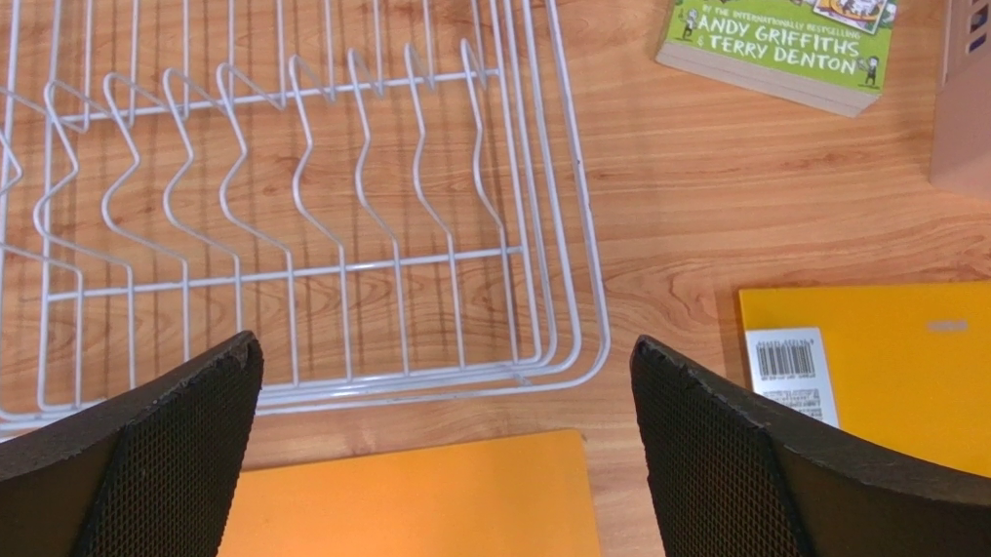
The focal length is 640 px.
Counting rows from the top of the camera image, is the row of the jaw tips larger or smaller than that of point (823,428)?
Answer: Smaller.
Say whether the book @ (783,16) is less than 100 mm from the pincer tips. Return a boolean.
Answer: False
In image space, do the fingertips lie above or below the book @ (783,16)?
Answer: Below.
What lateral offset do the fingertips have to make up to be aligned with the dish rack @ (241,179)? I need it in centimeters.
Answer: 12.9 cm left.
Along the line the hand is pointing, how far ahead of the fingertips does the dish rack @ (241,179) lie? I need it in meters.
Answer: Roughly 0.212 m.
